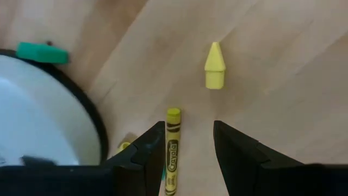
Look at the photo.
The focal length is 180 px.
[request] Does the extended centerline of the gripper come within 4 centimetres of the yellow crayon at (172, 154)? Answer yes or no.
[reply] yes
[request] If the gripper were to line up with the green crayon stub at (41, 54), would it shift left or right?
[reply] left
